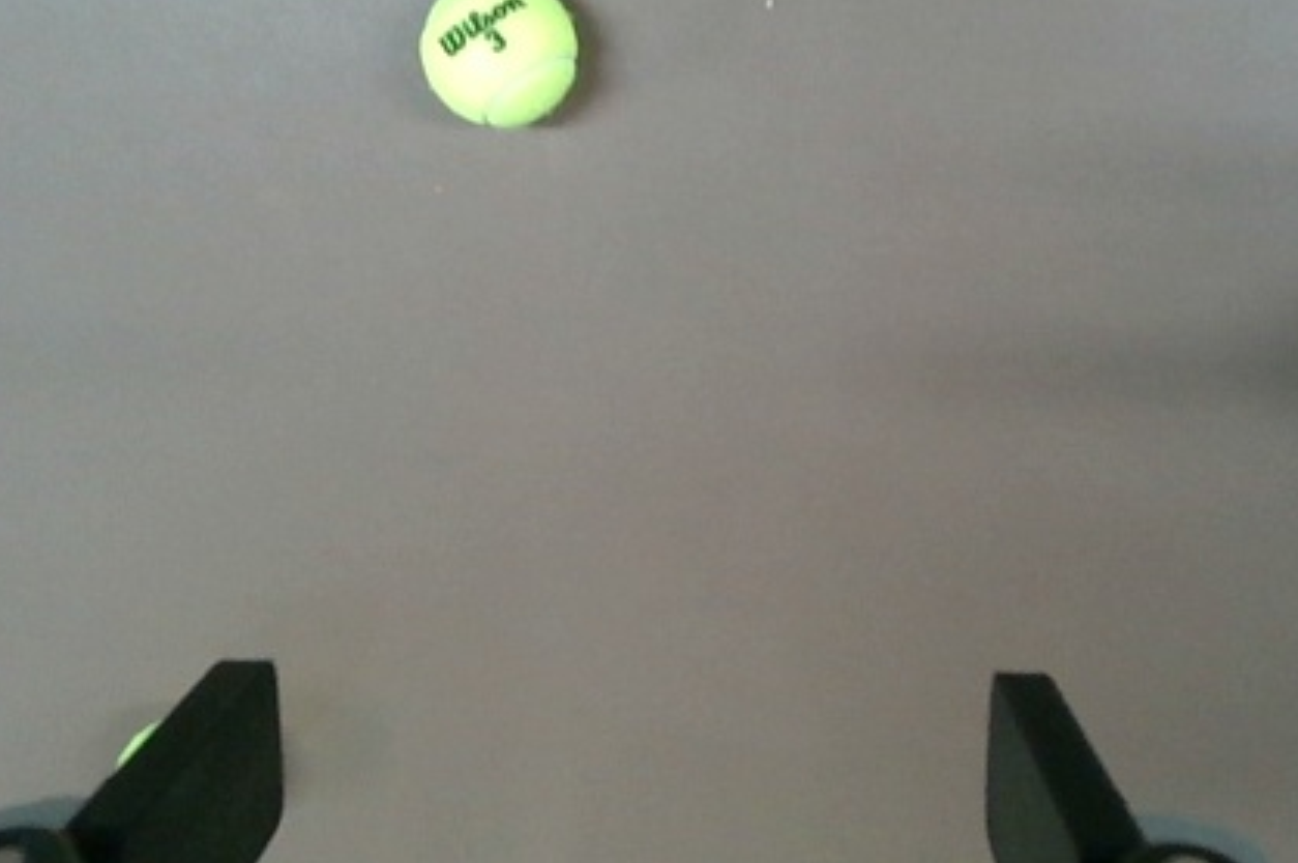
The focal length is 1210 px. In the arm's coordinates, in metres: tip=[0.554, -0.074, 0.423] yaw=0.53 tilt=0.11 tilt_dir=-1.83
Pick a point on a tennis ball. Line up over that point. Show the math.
Tennis ball: at (498, 45)
Where the gripper would land: (757, 268)
Error right in the picture ≈ -0.107 m
Error up in the picture ≈ 0.107 m
Picture right, in the arm's axes = (cos(yaw), sin(yaw)) = (cos(0.53), sin(0.53)) = (0.863, 0.506)
Picture up, in the arm's axes = (-sin(yaw), cos(yaw)) = (-0.506, 0.863)
Move = error right · picture right + error up · picture up = -0.107 · (0.863, 0.506) + 0.107 · (-0.506, 0.863) = (-0.146, 0.038) m
Target = tip + move = (0.554, -0.074) + (-0.146, 0.038) = (0.408, -0.036) m
Distance to move = √((-0.146)² + 0.038²) = 0.151 m
Already lined up (within 0.02 m)? 0.151 ≥ 0.02, so no
